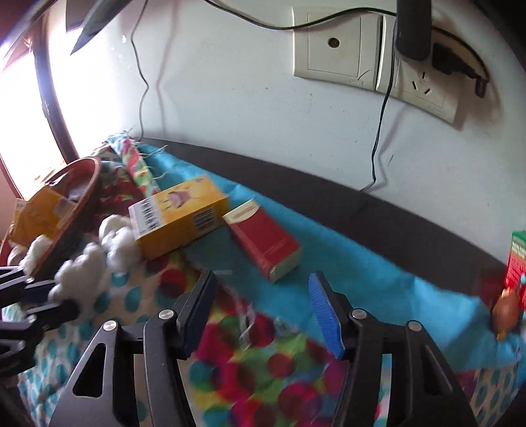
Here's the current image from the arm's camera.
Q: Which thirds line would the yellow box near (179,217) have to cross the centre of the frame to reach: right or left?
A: right
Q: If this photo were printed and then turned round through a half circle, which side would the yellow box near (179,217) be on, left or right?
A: right
